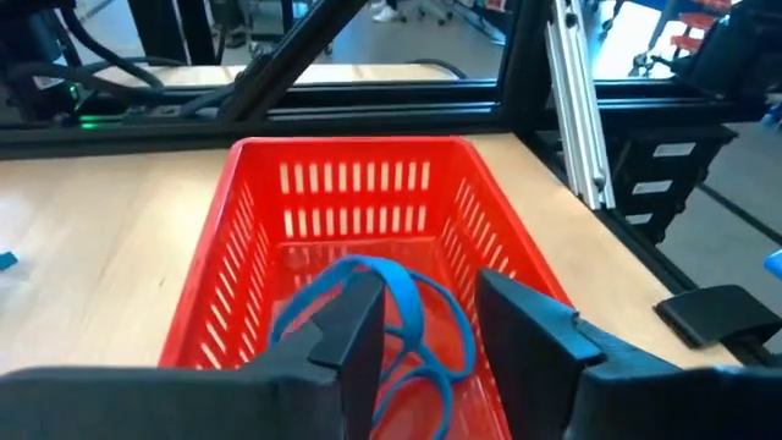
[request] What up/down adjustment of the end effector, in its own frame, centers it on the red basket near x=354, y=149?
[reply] up by 2.4cm
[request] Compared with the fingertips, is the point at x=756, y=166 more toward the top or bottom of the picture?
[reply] top
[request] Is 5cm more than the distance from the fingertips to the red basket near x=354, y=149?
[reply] no
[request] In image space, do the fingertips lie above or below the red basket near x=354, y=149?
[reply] below
